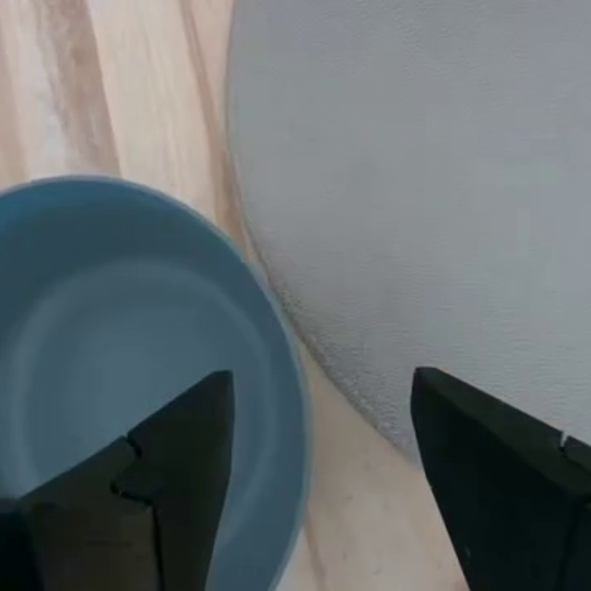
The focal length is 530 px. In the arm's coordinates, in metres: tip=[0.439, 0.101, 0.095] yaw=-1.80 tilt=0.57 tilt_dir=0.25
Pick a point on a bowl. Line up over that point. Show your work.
Bowl: at (104, 361)
Where the gripper would land: (372, 382)
Gap right in the image ≈ -0.109 m
Gap up in the image ≈ 0.008 m
Image right, in the arm's axes = (cos(yaw), sin(yaw)) = (cos(-1.80), sin(-1.80)) = (-0.227, -0.974)
Image up, in the arm's axes = (-sin(yaw), cos(yaw)) = (0.974, -0.227)
Move = gap right · image right + gap up · image up = -0.109 · (-0.227, -0.974) + 0.008 · (0.974, -0.227) = (0.033, 0.104) m
Goal = tip + move = (0.439, 0.101) + (0.033, 0.104) = (0.472, 0.205) m
Distance to move = √(0.033² + 0.104²) = 0.109 m
Lined up before the move (within 0.02 m)? 0.109 ≥ 0.02, so no
